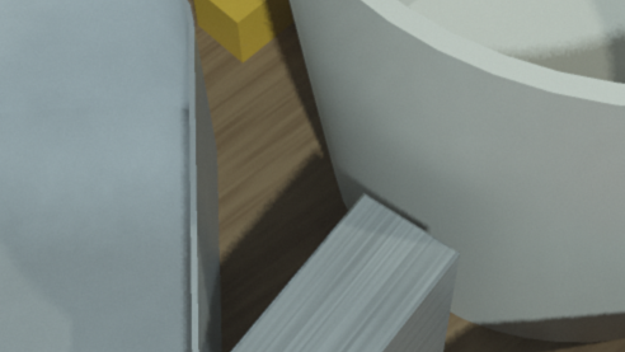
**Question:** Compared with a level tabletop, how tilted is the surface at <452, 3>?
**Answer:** 0°

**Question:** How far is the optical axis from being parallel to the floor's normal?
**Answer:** 31°

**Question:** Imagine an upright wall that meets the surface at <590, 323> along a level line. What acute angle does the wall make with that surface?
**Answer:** 7°

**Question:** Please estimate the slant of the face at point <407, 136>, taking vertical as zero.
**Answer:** 6°

